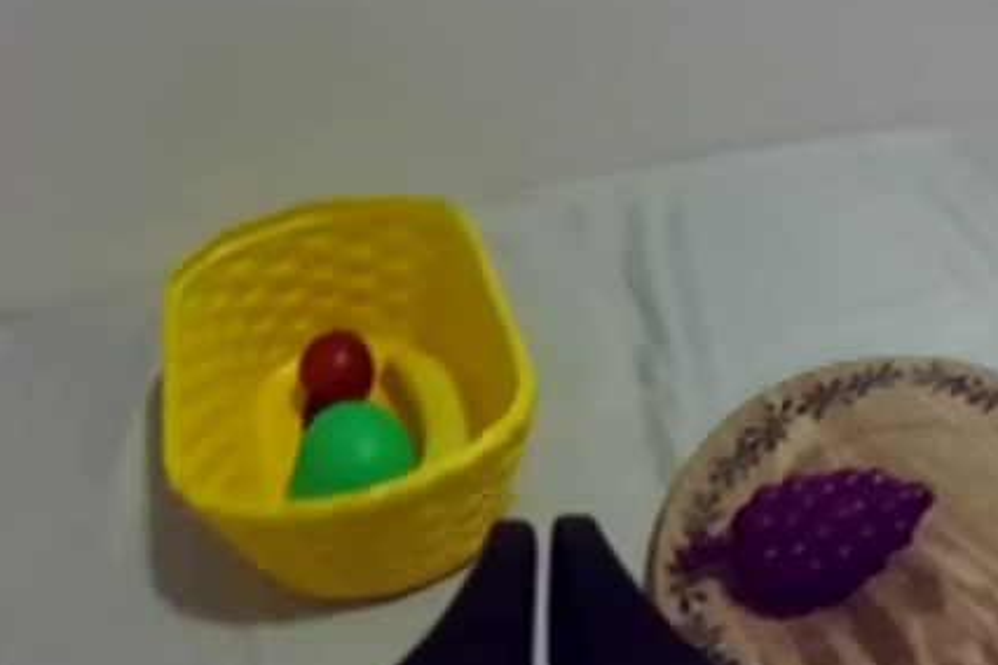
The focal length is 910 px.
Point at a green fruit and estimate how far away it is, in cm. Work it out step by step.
Position in the image: (359, 453)
Opposite edges: (296, 464), (402, 428)
Apparent span = √((402 − 296)² + (464 − 428)²) = 112 px
Physical span ≈ 6.5 cm
Distance from the camera = focal length × physical span ÷ apparent span = 910 × 6.5 ÷ 112 = 52.8 cm
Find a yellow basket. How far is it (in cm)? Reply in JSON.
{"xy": [368, 265], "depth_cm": 60.0}
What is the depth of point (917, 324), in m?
0.62
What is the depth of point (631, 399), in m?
0.60
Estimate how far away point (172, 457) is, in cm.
44.0
